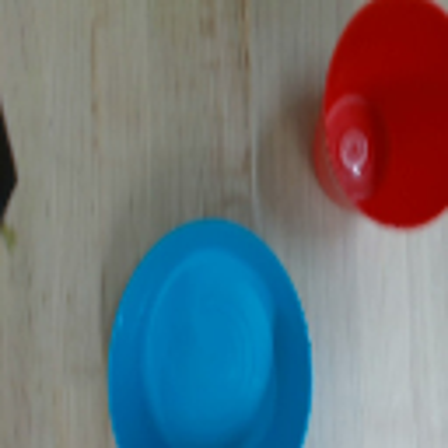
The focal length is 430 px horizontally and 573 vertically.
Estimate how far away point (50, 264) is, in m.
0.33
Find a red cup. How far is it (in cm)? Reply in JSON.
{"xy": [383, 148], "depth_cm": 32.2}
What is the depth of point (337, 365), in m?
0.32
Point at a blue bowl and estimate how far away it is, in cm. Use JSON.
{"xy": [211, 344], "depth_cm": 32.3}
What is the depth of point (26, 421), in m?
0.33
